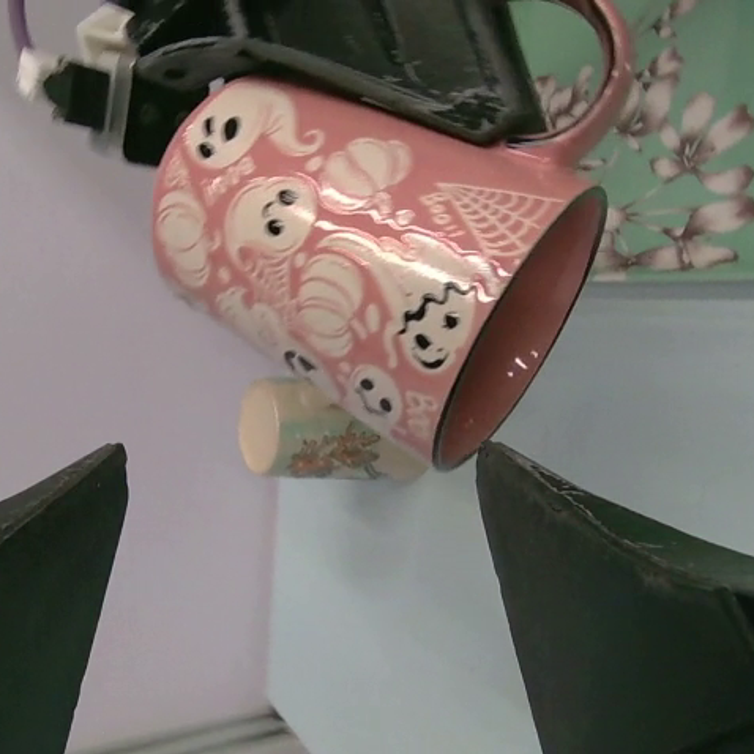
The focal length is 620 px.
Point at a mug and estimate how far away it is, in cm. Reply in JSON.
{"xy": [401, 261], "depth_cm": 14.7}
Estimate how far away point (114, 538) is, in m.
0.139
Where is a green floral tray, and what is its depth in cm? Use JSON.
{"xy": [702, 166], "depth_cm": 31.0}
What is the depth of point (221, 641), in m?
0.738
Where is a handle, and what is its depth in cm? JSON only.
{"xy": [565, 145], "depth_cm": 15.3}
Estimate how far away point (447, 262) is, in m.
0.143
